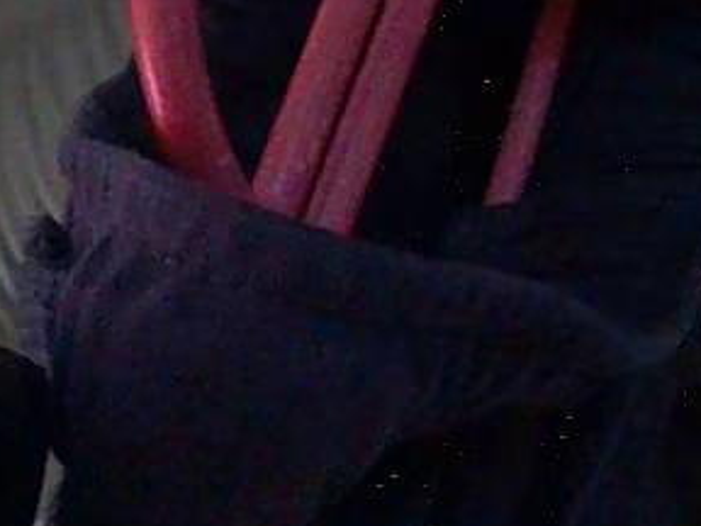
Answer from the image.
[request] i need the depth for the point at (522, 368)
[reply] Roughly 8.9 cm.
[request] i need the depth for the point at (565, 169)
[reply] Roughly 11.7 cm.
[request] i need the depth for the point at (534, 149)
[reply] Roughly 11.6 cm.
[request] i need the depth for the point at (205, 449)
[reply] Roughly 7.9 cm.
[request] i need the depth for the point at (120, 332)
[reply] Roughly 8.0 cm.
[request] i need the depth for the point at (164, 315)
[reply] Roughly 7.8 cm.
